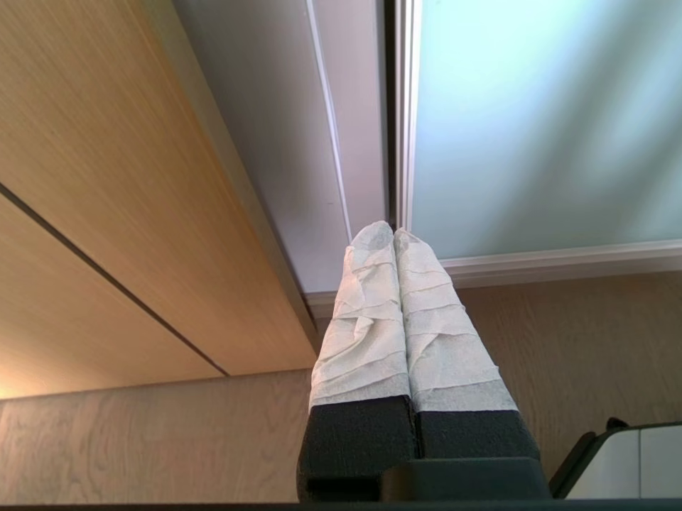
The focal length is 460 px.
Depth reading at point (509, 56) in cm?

42.7

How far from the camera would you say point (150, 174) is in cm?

29.6

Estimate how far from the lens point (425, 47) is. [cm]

41.1

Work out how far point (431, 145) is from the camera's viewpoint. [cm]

52.2

